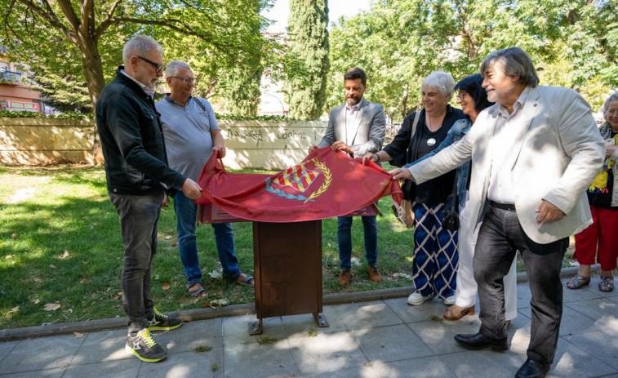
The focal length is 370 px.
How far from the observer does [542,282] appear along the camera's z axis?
254 cm

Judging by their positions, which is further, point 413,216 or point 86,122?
point 86,122

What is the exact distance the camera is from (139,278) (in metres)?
2.97

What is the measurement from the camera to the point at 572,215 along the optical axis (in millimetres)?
2381

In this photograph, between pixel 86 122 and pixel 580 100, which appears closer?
pixel 580 100

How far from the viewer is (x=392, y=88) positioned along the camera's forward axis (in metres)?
24.9

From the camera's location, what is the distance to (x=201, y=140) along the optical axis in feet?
12.8

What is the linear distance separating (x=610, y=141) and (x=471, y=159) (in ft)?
6.44

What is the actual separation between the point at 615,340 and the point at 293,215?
116 inches

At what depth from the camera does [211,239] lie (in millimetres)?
5797

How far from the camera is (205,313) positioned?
3605mm

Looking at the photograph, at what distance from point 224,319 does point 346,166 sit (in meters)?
1.86

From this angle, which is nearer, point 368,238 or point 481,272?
point 481,272

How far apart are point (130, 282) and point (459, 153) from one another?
9.31ft

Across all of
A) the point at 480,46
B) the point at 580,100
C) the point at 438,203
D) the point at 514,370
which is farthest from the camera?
the point at 480,46

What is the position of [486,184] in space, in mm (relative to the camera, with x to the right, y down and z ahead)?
(1309, -30, 2734)

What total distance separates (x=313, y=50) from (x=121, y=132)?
1804cm

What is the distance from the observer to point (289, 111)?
2097 centimetres

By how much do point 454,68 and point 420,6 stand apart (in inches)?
138

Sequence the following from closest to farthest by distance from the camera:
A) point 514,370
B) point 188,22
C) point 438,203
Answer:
point 514,370 → point 438,203 → point 188,22

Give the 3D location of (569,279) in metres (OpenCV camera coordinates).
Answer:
(3.17, 1.10, 4.53)

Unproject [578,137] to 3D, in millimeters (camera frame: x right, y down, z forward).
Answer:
(1662, -317, 2293)

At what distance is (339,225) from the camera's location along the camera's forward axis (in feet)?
14.2
